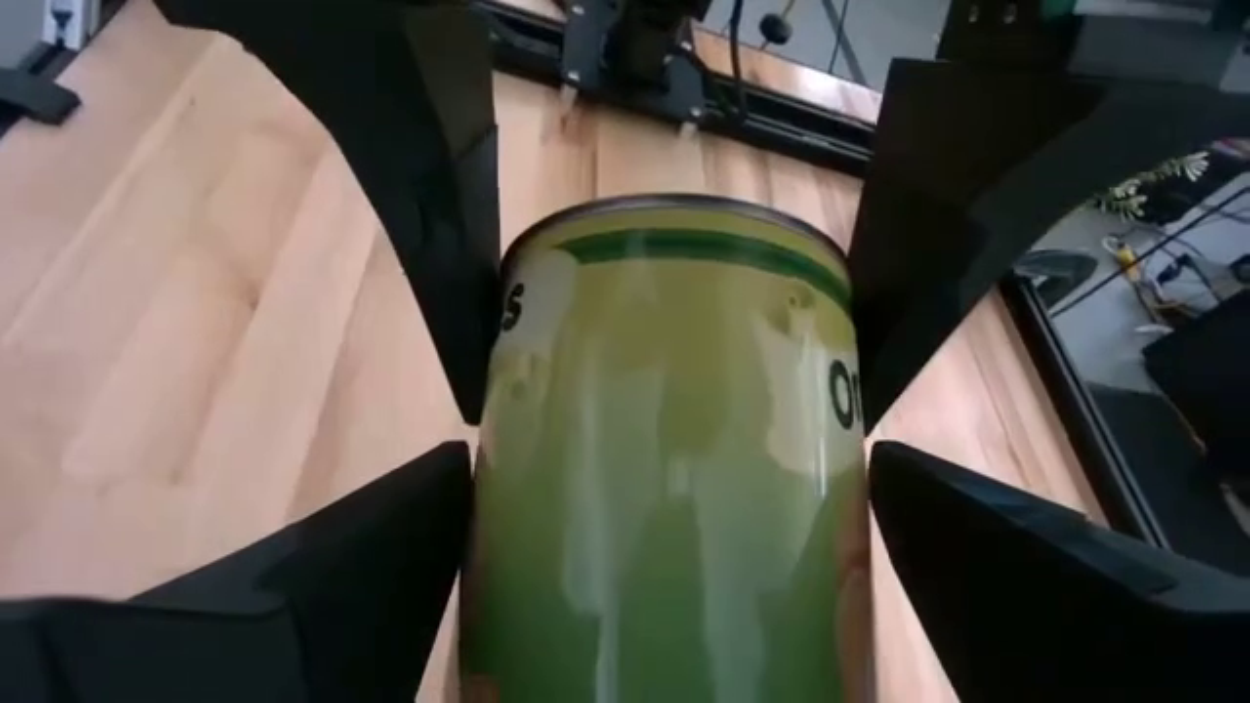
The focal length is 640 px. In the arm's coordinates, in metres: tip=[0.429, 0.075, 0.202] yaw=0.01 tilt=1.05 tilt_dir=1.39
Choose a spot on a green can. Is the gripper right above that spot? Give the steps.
Green can: pixel (670, 578)
Going straight down, the gripper lands at: (682, 463)
Gap right in the image ~ -0.010 m
Gap up in the image ~ -0.027 m
Image right, in the arm's axes = (cos(yaw), sin(yaw)) = (cos(0.01), sin(0.01)) = (1.000, 0.010)
Image up, in the arm's axes = (-sin(yaw), cos(yaw)) = (-0.010, 1.000)
Move = gap right * image right + gap up * image up = -0.010 * (1.000, 0.010) + (-0.027) * (-0.010, 1.000) = (-0.010, -0.027) m
Target = tip + move = (0.429, 0.075) + (-0.010, -0.027) = (0.419, 0.048) m
Length of the move = sqrt((-0.010)**2 + (-0.027)**2) = 0.029 m
Lined up (within 0.02 m)? 0.029 >= 0.02, so no
